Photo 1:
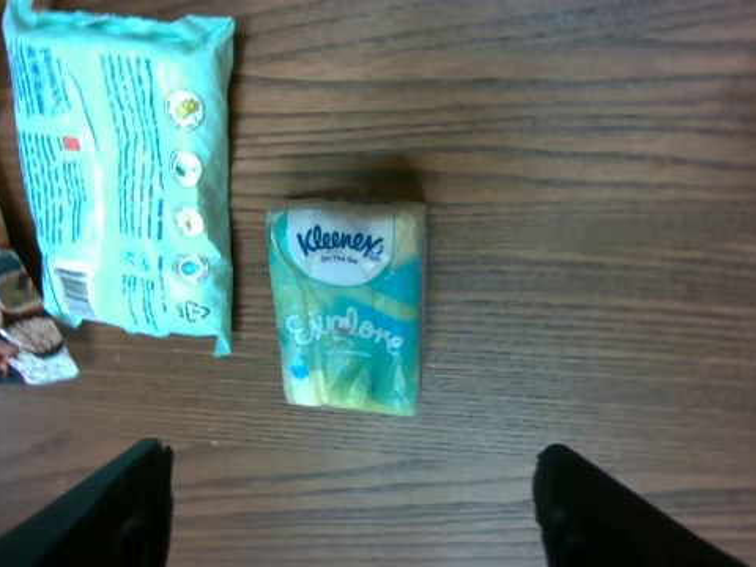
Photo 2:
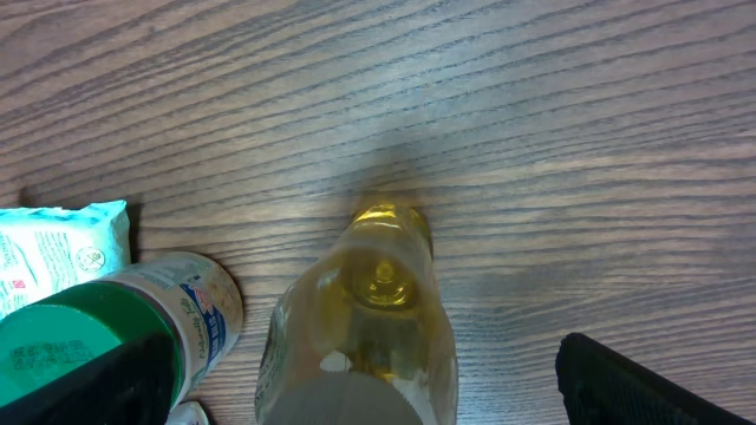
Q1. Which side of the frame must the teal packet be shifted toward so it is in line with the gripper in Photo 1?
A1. right

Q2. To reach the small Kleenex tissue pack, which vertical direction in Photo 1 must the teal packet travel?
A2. down

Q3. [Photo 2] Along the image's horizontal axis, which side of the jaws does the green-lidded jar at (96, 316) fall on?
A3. left

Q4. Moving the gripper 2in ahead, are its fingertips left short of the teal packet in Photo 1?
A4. yep

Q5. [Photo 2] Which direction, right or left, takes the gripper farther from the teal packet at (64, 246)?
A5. right

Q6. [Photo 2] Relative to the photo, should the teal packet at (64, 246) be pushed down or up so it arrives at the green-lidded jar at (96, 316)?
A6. down

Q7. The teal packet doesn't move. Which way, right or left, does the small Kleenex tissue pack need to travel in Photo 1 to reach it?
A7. left

